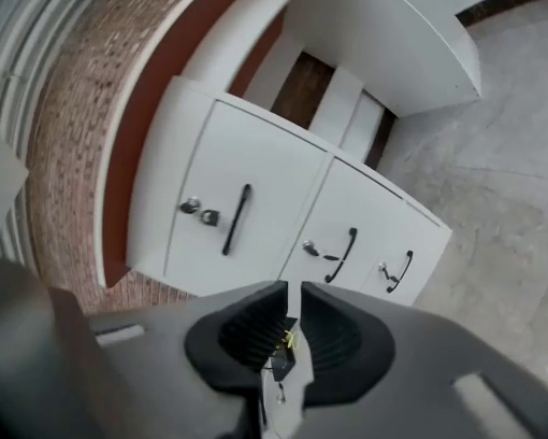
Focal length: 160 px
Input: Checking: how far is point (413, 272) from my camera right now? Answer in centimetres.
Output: 34.9 centimetres
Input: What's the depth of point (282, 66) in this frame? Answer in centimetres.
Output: 52.6 centimetres
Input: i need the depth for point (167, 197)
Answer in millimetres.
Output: 226 millimetres
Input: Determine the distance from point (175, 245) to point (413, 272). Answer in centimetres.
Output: 56.0 centimetres
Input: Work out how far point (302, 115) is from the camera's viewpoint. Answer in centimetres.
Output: 71.1 centimetres
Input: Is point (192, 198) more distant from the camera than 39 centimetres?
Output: no
